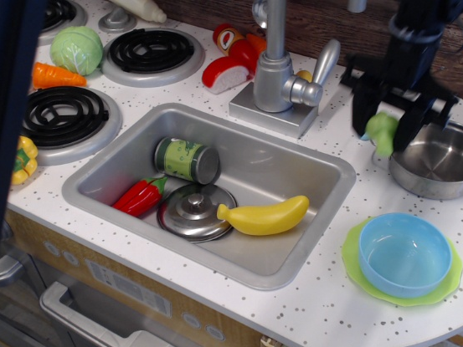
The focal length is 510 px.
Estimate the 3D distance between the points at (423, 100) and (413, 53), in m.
0.05
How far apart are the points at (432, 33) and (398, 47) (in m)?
0.03
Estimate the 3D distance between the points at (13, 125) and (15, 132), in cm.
0.3
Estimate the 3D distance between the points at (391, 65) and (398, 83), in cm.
1.6
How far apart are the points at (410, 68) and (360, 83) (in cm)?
5.0
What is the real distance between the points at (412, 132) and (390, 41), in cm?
8.0
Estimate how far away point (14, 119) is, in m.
0.15
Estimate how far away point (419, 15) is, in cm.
37.4
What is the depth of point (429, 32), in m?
0.38
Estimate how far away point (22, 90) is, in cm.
14.4
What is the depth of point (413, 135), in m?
0.44
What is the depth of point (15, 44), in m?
0.14
